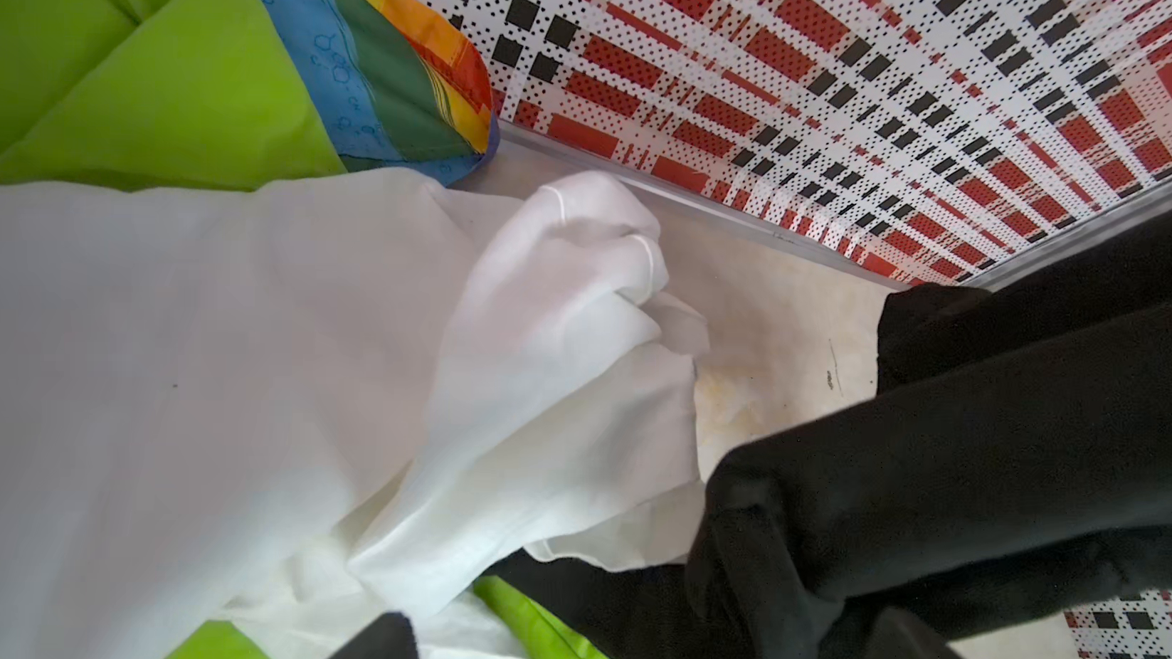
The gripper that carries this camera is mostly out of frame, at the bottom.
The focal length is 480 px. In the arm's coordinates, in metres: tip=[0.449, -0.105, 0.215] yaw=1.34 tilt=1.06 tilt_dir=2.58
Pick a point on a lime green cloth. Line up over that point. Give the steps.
Lime green cloth: at (123, 73)
Where the gripper would land: (470, 649)
Error right in the image ≈ -0.171 m
Error up in the image ≈ 0.188 m
Image right, in the arm's axes = (cos(yaw), sin(yaw)) = (cos(1.34), sin(1.34)) = (0.229, 0.973)
Image up, in the arm's axes = (-sin(yaw), cos(yaw)) = (-0.973, 0.229)
Move = error right × image right + error up × image up = -0.171 × (0.229, 0.973) + 0.188 × (-0.973, 0.229) = (-0.222, -0.123) m
New position = tip + move = (0.449, -0.105) + (-0.222, -0.123) = (0.227, -0.228) m
Distance to move = √((-0.222)² + (-0.123)²) = 0.254 m
Already lined up (within 0.02 m)? 0.254 ≥ 0.02, so no
